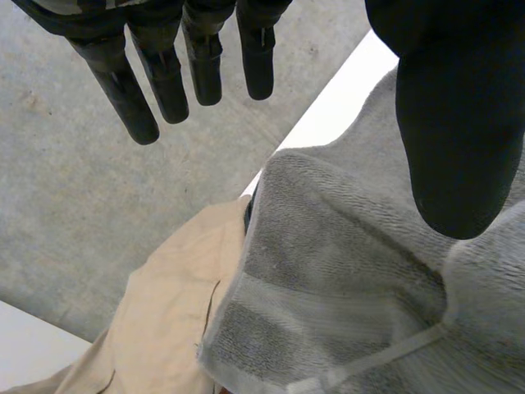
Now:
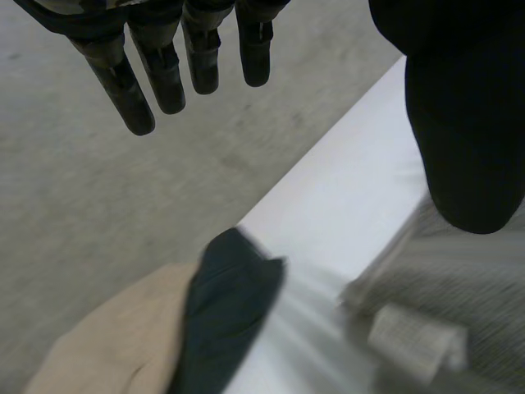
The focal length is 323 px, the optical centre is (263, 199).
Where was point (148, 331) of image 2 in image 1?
[217, 253]
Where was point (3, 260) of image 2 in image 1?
[59, 218]
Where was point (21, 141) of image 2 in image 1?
[53, 103]
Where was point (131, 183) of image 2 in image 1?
[161, 134]
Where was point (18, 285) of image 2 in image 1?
[76, 238]
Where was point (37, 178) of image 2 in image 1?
[74, 138]
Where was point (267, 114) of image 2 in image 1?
[282, 50]
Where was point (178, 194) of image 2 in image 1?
[206, 140]
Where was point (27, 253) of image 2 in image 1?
[78, 209]
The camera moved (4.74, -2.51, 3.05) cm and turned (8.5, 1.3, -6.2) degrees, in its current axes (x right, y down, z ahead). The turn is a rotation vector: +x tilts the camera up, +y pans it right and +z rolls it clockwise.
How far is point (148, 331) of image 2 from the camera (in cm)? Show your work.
Match in image 1: (217, 253)
Lens distortion: small
Corrected for the turn = (217, 253) rotated by (-8.5, -1.3, 6.2) degrees = (199, 298)
Disparity in x = 199 - 148 = 51 px
Pixels from centre = 199 - 263 = -64 px
Depth = (focal length * move right - pixels from centre * move ahead) / disparity = (323 * 4.74 - (-64) * 3.05) / 51 = (1531.02 - (-195.2)) / 51 = 1726.22 / 51 = 33.8 cm
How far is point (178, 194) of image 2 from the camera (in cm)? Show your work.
Match in image 1: (206, 140)
Lens distortion: small
Corrected for the turn = (206, 140) rotated by (-8.5, -1.3, 6.2) degrees = (204, 182)
Disparity in x = 204 - 178 = 26 px
Pixels from centre = 204 - 263 = -59 px
Depth = (focal length * move right - pixels from centre * move ahead) / disparity = (323 * 4.74 - (-59) * 3.05) / 26 = (1531.02 - (-179.95)) / 26 = 1710.97 / 26 = 65.8 cm
